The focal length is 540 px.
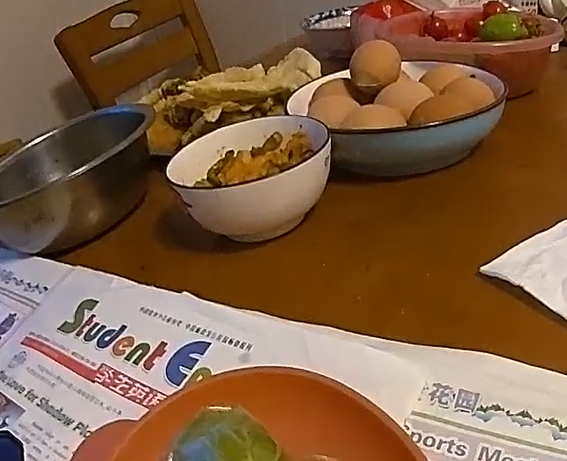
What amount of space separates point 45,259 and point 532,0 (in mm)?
728

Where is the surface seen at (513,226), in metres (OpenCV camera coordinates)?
(0.148, -0.006, 0.327)

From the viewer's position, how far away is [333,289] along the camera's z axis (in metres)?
0.311

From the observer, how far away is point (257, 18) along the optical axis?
49.63 inches

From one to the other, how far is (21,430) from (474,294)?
26.5cm

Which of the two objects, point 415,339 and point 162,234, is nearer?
point 415,339

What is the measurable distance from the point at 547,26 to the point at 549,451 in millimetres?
507

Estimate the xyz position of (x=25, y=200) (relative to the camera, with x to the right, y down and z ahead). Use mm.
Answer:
(-196, -30, 377)

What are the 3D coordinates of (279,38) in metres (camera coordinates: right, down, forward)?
(-0.018, -0.474, 1.266)

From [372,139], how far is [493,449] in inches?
9.34

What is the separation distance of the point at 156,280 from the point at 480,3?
20.85 inches

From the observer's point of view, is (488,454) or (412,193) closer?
(488,454)

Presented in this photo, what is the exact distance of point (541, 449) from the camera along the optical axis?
18.9cm

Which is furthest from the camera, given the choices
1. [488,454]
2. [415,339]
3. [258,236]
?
[258,236]

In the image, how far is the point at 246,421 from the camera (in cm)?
19.0

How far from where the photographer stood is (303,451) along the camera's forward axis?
0.683 feet

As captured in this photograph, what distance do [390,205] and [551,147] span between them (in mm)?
164

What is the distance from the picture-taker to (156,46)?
1.225 metres

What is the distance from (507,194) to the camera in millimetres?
363

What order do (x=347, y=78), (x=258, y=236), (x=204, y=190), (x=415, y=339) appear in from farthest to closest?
(x=347, y=78) → (x=258, y=236) → (x=204, y=190) → (x=415, y=339)

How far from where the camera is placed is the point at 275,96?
0.547 metres

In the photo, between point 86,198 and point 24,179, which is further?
point 24,179

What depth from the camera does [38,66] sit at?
1.189 metres
